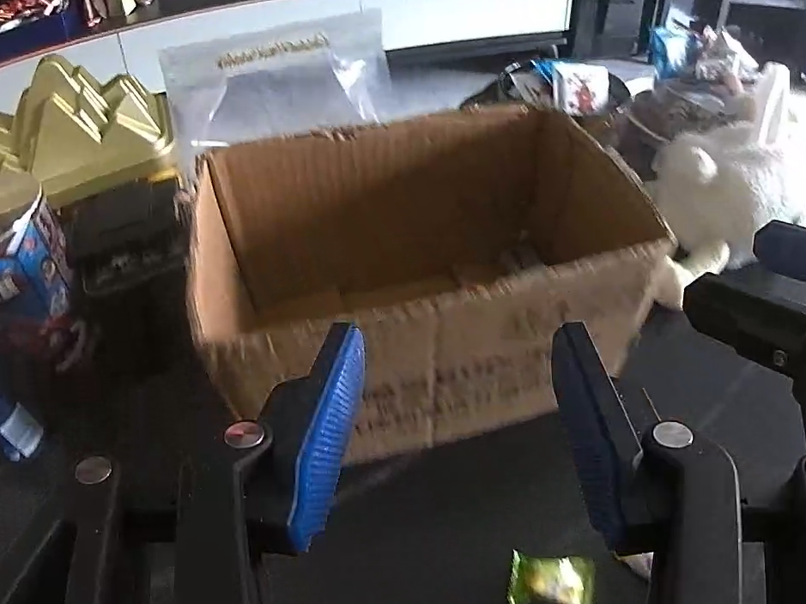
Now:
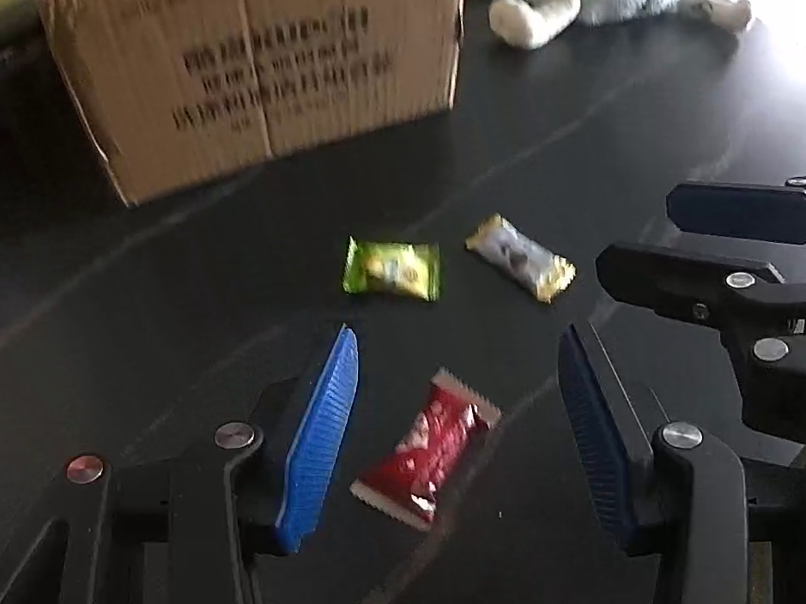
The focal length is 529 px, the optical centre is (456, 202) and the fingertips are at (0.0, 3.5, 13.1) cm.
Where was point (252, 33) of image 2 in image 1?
[437, 372]
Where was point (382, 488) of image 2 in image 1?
out of view
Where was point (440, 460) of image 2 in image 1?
out of view
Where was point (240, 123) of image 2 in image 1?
[407, 429]
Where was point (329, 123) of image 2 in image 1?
[493, 419]
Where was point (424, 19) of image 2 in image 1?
[610, 342]
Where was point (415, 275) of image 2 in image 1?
[571, 591]
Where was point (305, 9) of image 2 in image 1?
[493, 350]
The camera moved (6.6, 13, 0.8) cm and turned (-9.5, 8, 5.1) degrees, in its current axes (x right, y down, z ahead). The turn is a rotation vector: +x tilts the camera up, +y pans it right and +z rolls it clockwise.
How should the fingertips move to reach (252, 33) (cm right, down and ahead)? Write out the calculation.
Match in image 1: (437, 372)
Lens distortion: too large to triangulate
Estimated depth ~ 24.6 cm
Right of the camera ~ -10.4 cm
Down from the camera ~ -8.7 cm
From the fingertips = (right, down, depth) - fingertips = (-10.4, -8.7, 24.6) - (0.0, 3.5, 13.1) = (-10.4, -12.2, 11.5) cm
Would the fingertips close on that exact spot? no
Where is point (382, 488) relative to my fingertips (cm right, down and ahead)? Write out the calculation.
Match in image 1: out of view, so can't triangulate
Estimated depth ~ 18.6 cm
Right of the camera ~ -3.0 cm
Down from the camera ~ 11.3 cm
From the fingertips = (right, down, depth) - fingertips = (-3.0, 11.3, 18.6) - (0.0, 3.5, 13.1) = (-3.0, 7.8, 5.5) cm
Would the fingertips close on that exact spot? no
